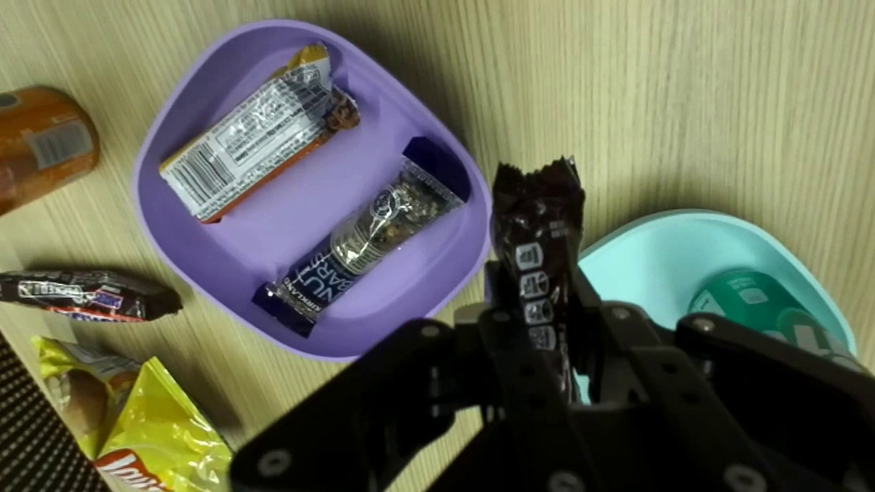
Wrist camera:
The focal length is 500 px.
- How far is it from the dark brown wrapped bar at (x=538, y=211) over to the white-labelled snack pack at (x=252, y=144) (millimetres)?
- 179 mm or so.
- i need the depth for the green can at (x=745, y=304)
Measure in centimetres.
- About 26.5 cm.
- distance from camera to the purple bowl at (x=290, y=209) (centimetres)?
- 31.1 cm.
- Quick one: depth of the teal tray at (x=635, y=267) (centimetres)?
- Somewhere near 30.6 cm.
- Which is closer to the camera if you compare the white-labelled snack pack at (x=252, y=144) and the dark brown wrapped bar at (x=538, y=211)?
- The dark brown wrapped bar is closer.
